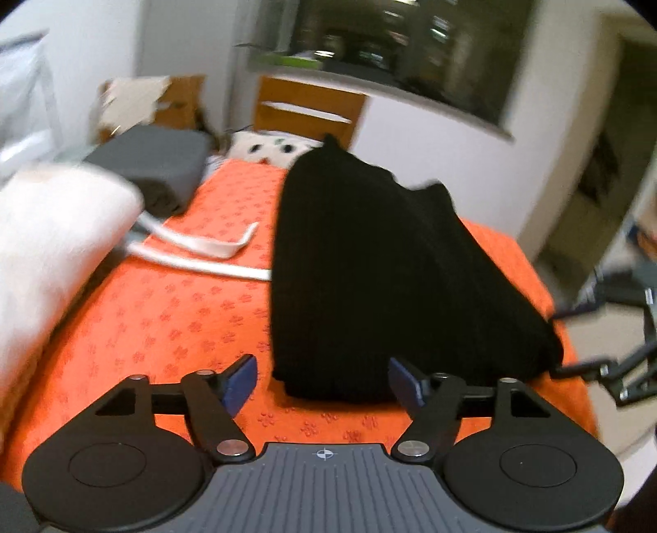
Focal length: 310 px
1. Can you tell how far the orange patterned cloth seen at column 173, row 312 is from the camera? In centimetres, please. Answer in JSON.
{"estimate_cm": 22.6}
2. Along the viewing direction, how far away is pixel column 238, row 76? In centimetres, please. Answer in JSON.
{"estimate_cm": 97.0}
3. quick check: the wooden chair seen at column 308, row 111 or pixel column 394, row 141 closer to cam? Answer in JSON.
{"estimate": "wooden chair seen at column 308, row 111"}
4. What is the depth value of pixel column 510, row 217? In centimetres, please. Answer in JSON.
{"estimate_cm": 178.0}
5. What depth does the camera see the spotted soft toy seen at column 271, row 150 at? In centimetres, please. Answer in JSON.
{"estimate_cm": 87.5}
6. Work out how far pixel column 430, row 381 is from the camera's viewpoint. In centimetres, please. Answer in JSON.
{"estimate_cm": 10.1}
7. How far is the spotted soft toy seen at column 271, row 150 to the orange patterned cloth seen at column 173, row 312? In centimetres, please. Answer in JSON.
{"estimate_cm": 78.3}
